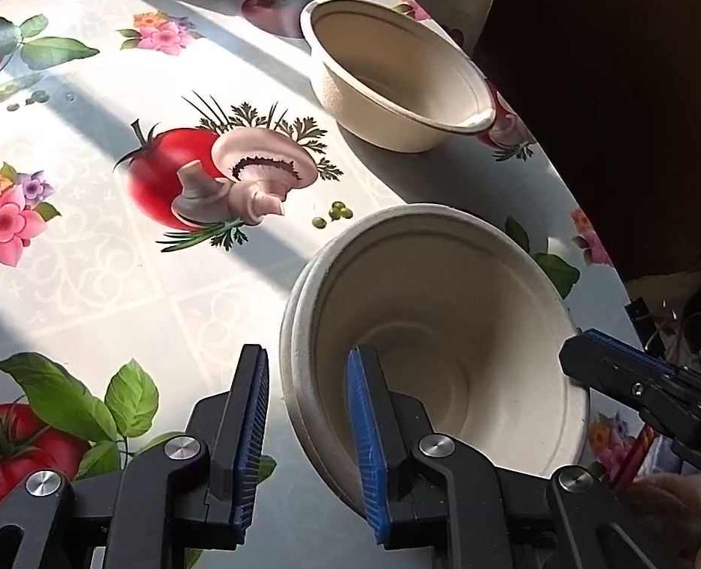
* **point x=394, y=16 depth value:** 0.283 meters.
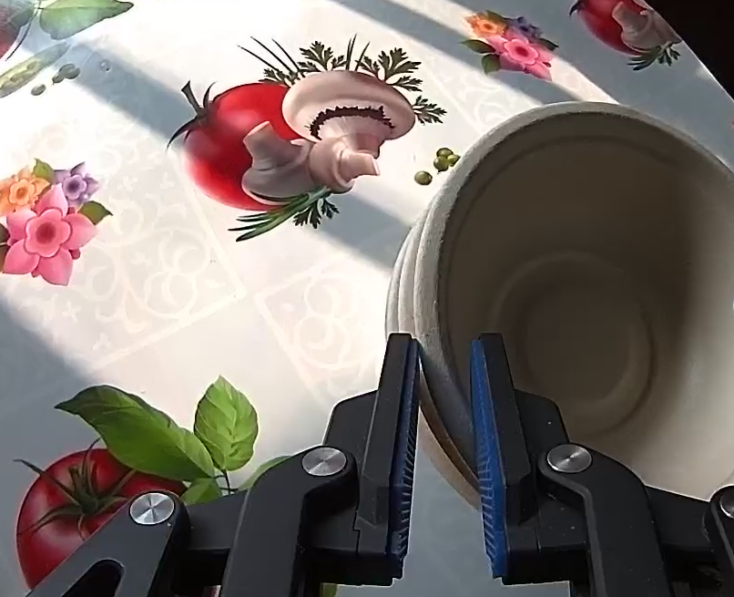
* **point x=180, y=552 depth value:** 0.071 meters.
